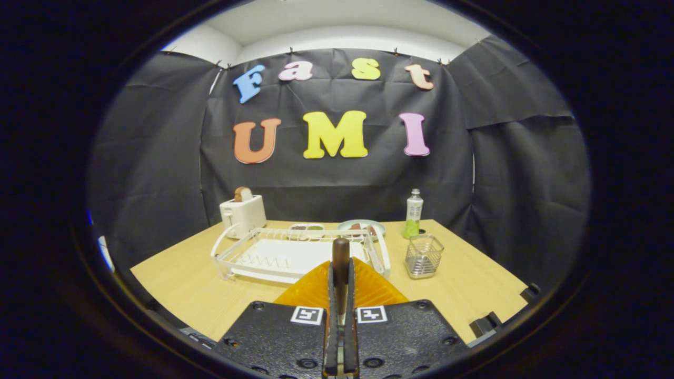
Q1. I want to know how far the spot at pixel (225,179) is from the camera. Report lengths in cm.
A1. 83 centimeters.

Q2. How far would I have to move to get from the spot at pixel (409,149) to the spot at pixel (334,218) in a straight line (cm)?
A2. 62 centimeters.

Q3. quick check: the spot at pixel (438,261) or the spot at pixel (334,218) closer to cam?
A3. The spot at pixel (438,261).

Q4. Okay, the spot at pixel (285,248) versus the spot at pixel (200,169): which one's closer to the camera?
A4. The spot at pixel (285,248).

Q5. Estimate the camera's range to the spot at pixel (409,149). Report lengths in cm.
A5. 89 centimeters.

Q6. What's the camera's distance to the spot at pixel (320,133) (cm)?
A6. 87 centimeters.

